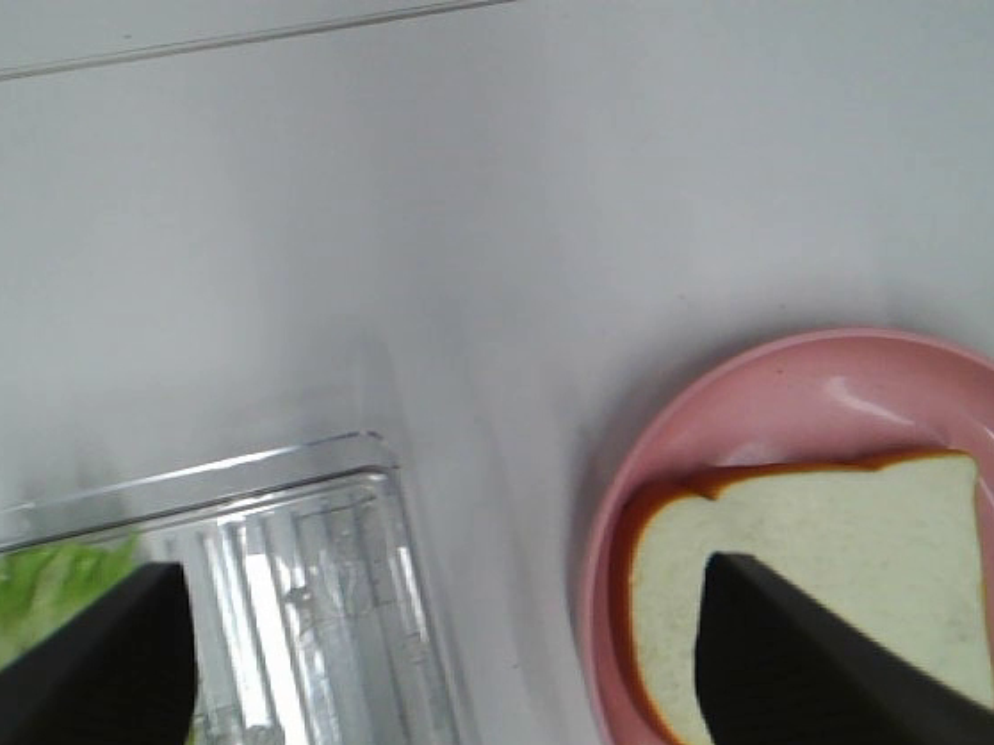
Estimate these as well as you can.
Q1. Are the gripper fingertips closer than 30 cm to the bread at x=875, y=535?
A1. yes

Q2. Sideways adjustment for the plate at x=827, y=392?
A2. right by 14.8 cm

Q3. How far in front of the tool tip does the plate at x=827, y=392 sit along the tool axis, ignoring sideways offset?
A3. approximately 20.6 cm

